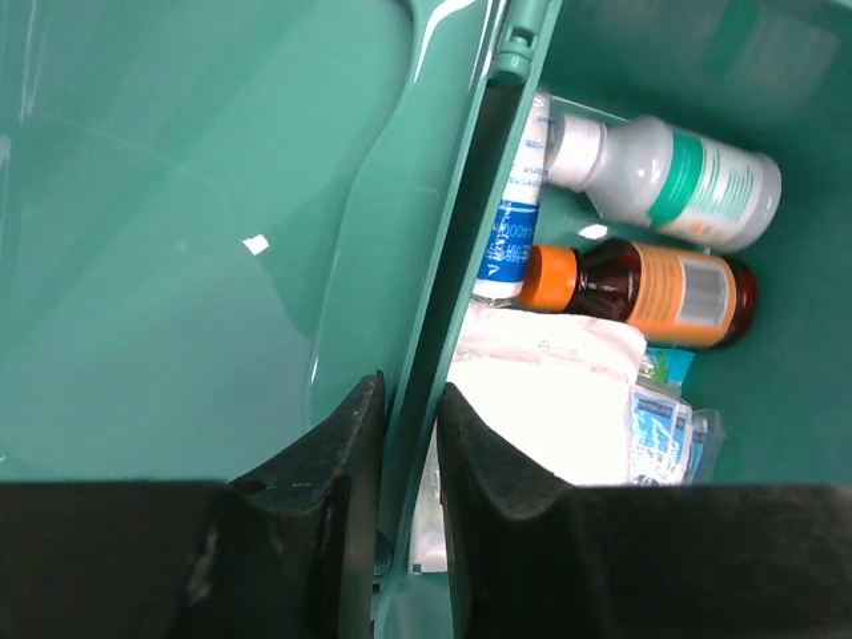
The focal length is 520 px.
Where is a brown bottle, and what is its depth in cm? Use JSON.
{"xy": [687, 298], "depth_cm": 22.1}
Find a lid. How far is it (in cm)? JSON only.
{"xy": [551, 266], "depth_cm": 21.9}
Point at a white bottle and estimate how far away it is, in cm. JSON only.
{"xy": [679, 183], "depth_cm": 20.5}
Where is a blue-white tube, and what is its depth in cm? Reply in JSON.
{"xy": [501, 272], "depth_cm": 21.2}
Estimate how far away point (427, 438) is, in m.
0.129
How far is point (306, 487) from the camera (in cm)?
7.3
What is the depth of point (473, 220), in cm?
12.3
